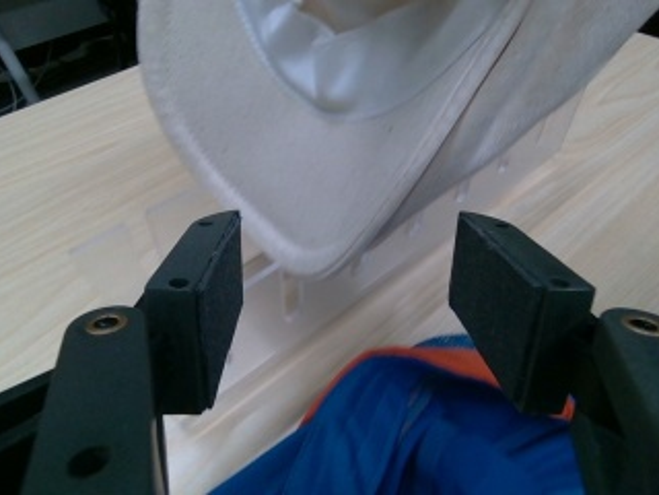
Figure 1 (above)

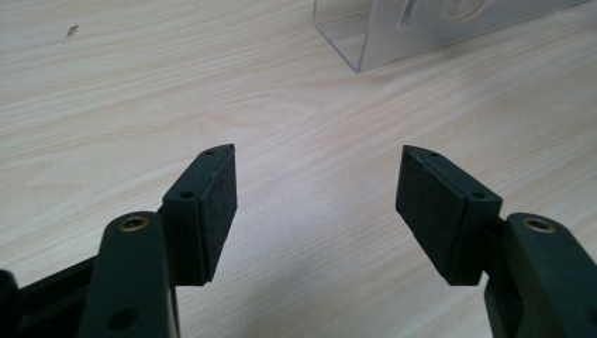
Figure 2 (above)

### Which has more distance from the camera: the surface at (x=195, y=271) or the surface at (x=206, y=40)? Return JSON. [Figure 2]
{"estimate": "surface at (x=206, y=40)"}

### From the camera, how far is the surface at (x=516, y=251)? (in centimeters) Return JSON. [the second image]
{"estimate_cm": 6.4}

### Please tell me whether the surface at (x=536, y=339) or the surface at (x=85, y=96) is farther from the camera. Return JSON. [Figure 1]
{"estimate": "surface at (x=85, y=96)"}

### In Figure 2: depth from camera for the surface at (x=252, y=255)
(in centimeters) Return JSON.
{"estimate_cm": 14.1}

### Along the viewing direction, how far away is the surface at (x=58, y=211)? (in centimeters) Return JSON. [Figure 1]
{"estimate_cm": 29.9}

